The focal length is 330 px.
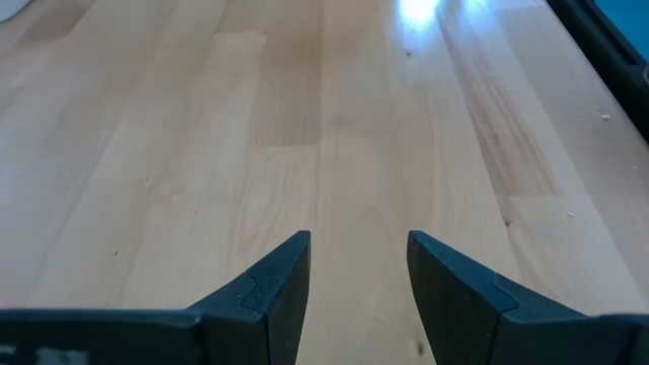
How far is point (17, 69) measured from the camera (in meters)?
0.28

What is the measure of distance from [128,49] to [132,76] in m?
0.04

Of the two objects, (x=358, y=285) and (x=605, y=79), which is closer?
(x=358, y=285)

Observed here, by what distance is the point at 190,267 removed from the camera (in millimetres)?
165

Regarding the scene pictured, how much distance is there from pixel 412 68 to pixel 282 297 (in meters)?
0.22

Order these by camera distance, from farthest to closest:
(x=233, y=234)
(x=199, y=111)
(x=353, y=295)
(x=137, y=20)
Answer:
(x=137, y=20) → (x=199, y=111) → (x=233, y=234) → (x=353, y=295)

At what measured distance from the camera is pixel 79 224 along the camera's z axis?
7.23 inches

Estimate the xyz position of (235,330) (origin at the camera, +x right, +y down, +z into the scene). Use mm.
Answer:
(-12, 20, 44)

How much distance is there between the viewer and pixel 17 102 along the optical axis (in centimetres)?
25.0

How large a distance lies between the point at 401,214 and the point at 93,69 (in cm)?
27.4

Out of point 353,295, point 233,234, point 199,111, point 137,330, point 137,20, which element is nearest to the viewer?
point 137,330

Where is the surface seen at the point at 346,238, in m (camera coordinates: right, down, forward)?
(0.010, 0.027, 0.168)

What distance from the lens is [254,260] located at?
0.17 metres

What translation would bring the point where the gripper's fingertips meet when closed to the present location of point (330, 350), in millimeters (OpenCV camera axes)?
(-9, 51, 30)

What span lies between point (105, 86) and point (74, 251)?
0.471ft

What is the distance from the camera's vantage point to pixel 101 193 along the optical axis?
195mm

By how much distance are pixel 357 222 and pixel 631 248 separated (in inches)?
5.18

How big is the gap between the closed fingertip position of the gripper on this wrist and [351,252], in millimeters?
56

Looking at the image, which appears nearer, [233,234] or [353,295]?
[353,295]

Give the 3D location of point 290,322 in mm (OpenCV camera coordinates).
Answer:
(-9, 32, 76)

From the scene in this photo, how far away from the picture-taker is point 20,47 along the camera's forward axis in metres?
0.29

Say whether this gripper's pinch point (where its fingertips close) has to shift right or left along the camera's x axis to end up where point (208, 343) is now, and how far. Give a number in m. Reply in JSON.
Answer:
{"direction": "left", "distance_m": 0.024}

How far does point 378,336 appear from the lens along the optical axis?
14.2 cm

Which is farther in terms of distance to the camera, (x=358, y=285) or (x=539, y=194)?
(x=539, y=194)

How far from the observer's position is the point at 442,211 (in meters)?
0.17

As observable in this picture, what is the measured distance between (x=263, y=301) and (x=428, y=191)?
0.14 metres

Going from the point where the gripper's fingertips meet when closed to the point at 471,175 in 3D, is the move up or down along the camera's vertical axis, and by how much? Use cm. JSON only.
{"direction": "up", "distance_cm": 2.5}
